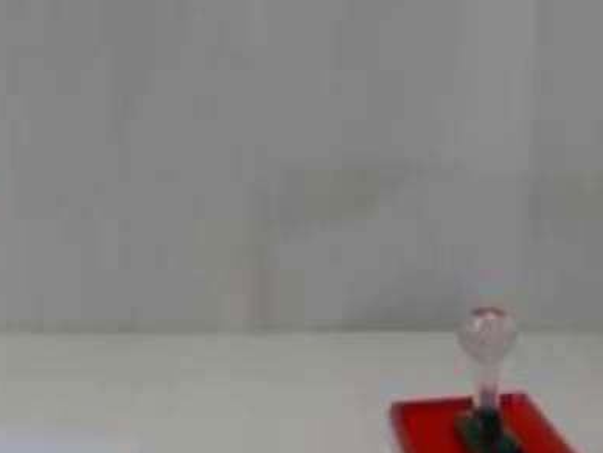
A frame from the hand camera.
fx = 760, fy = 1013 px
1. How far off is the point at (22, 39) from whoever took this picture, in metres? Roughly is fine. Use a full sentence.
In camera coordinates, the point at (22, 39) has a depth of 0.61 m.
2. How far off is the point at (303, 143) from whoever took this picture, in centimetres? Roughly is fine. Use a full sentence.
In camera coordinates, the point at (303, 143) has a depth of 59 cm.
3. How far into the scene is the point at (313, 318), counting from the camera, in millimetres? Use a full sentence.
The distance between the lens and the point at (313, 318) is 604 mm.
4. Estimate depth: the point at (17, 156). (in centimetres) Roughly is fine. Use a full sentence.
Seen from the camera, the point at (17, 156) lies at a depth of 62 cm.
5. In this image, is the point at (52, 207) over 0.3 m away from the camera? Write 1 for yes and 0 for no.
1
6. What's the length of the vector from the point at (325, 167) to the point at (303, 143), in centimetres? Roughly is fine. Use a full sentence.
The point at (325, 167) and the point at (303, 143) are 2 cm apart.
